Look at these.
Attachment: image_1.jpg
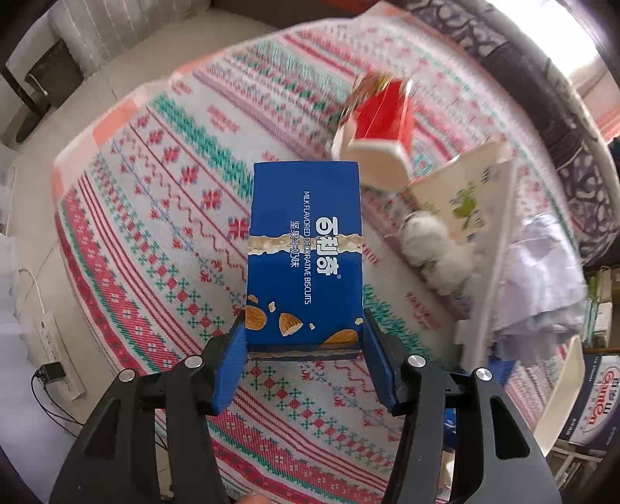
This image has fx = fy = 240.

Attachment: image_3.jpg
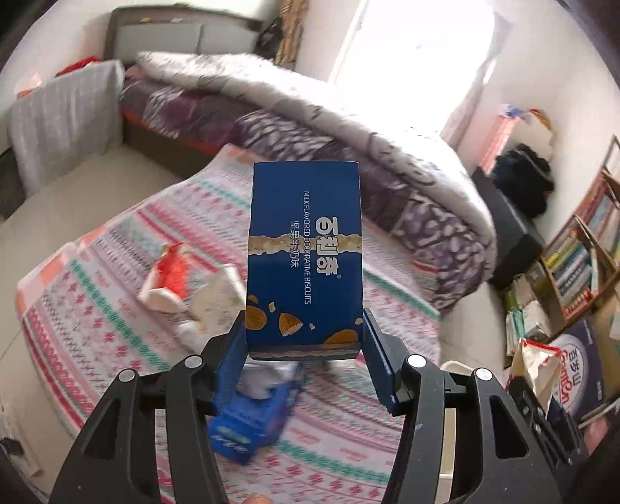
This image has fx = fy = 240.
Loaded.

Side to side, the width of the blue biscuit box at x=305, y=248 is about 51 mm.
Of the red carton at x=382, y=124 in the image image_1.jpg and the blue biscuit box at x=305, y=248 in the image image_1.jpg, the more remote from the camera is the red carton.
